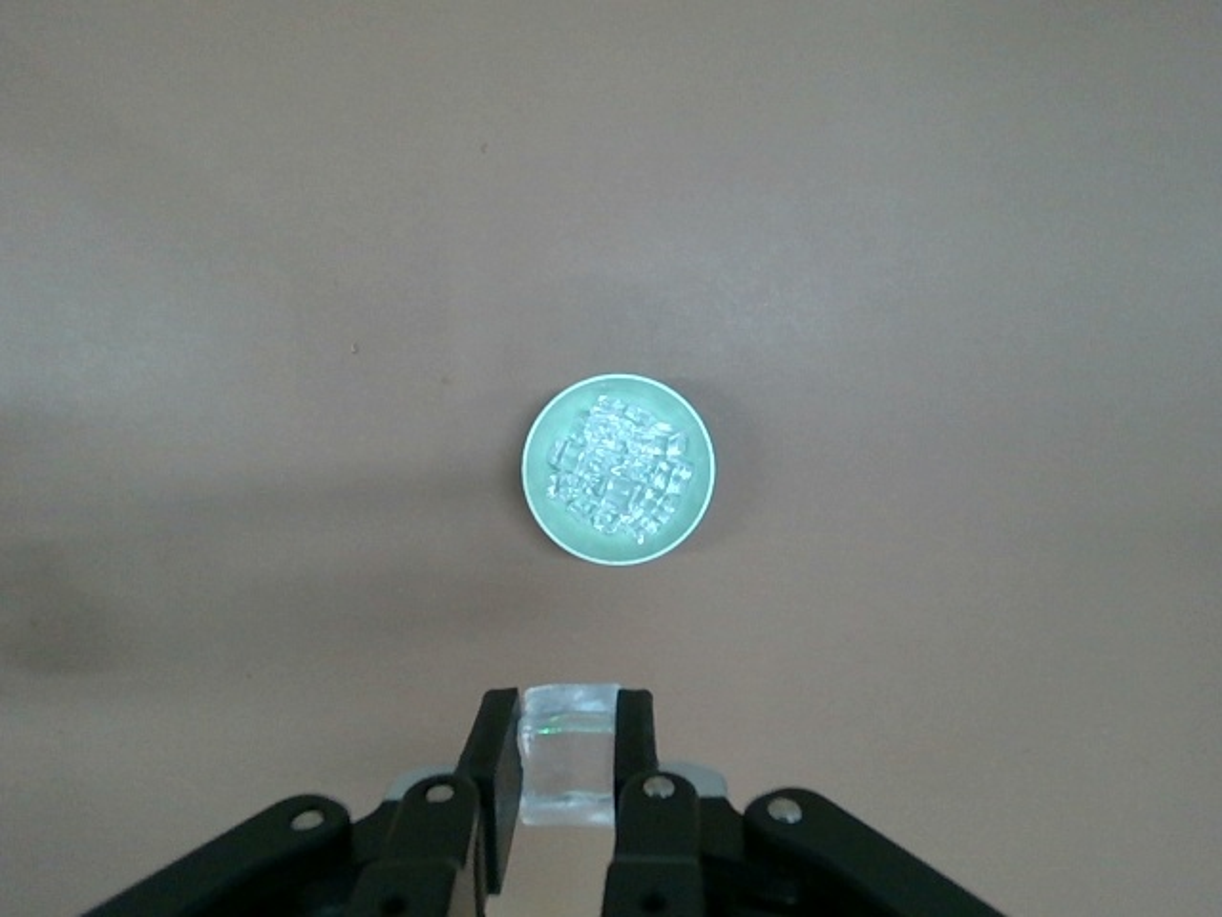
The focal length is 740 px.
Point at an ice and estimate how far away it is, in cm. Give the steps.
Position in the image: (566, 726)
Edges: (568, 684), (568, 824)
Size in the image = 824 − 684 = 140 px
True size ≈ 2.6 cm
Distance = focal length × true size ÷ size in the image = 740 × 2.6 ÷ 140 = 13.7 cm
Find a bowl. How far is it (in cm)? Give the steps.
Position in the image: (617, 549)
Edges: (522, 469), (715, 469)
Size in the image = 715 − 522 = 193 px
True size ≈ 13.8 cm
Distance = focal length × true size ÷ size in the image = 740 × 13.8 ÷ 193 = 52.9 cm
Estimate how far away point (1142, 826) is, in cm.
60.8
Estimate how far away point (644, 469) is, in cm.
54.7
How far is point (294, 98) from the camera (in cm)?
53.7
